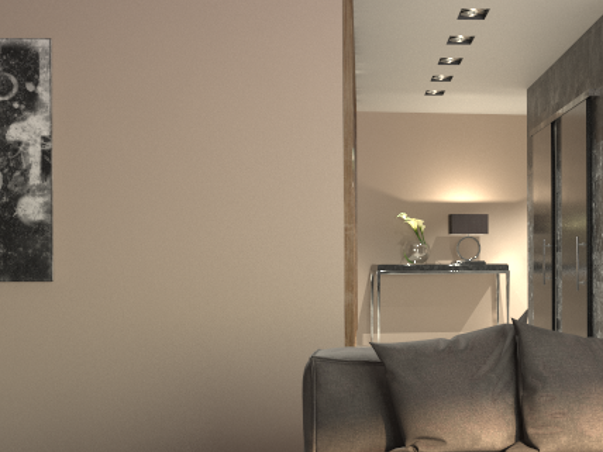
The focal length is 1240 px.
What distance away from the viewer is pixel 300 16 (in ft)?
19.9

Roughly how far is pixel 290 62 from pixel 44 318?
1717mm

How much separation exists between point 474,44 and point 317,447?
574 cm

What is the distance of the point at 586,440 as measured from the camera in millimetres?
3352

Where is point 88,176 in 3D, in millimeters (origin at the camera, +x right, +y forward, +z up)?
(-1019, 6118, 235)

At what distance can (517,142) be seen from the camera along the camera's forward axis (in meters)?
13.5

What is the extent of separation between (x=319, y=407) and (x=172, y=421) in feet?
8.17

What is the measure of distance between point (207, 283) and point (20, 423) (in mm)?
1120

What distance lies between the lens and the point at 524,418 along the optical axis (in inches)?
134

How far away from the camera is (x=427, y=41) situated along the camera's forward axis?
29.1 feet

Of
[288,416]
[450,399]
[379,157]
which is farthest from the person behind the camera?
[379,157]

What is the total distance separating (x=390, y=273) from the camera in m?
12.8

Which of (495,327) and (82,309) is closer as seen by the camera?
(495,327)

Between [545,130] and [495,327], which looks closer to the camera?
[495,327]

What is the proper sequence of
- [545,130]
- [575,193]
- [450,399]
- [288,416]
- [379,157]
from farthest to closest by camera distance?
1. [379,157]
2. [545,130]
3. [575,193]
4. [288,416]
5. [450,399]

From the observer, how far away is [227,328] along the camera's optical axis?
6.06m

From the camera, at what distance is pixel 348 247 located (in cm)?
632

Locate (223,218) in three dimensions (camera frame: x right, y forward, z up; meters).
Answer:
(-0.37, 6.08, 0.03)

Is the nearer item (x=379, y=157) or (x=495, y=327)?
(x=495, y=327)

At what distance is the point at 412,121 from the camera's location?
1334cm

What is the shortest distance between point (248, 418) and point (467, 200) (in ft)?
25.3

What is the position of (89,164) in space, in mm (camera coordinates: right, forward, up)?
(-1012, 6117, 296)

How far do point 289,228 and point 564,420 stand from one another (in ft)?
9.38
